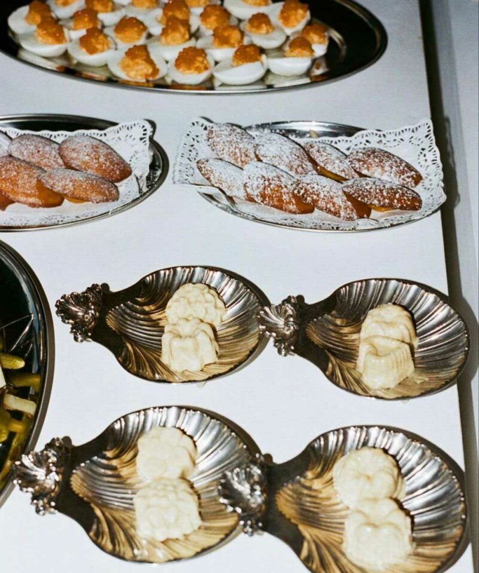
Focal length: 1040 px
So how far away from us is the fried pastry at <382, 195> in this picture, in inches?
33.7 inches.

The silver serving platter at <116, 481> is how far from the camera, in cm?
68.4 centimeters.

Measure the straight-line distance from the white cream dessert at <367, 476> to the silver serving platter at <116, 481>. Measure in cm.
16.5 centimeters.

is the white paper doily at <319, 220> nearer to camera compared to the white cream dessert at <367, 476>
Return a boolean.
False

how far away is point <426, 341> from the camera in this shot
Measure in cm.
75.8 centimeters.

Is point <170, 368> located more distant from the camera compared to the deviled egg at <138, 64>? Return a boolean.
False

